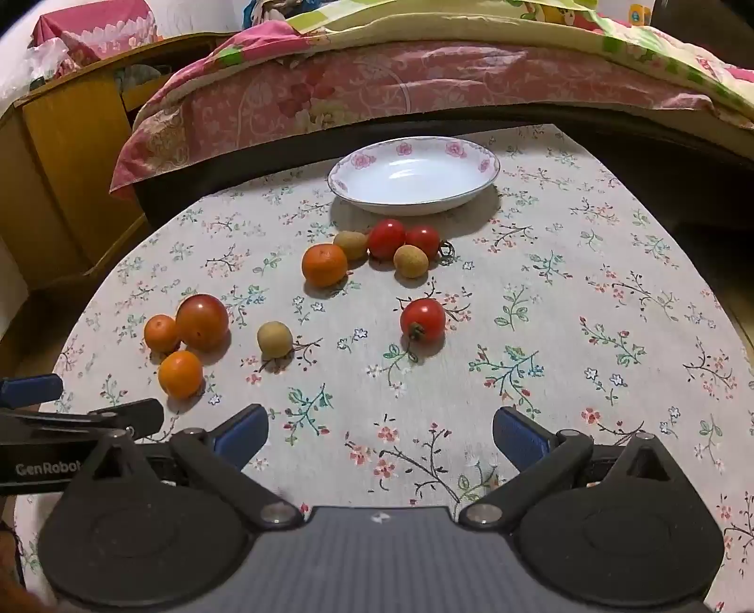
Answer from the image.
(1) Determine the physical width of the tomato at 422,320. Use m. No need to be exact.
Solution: 0.03 m
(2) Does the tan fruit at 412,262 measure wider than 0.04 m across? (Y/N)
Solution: N
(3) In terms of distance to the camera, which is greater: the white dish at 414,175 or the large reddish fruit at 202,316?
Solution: the white dish
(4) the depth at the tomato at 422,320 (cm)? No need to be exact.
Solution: 22 cm
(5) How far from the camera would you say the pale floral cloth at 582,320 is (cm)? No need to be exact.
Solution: 22 cm
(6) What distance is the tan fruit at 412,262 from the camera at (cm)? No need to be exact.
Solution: 26 cm
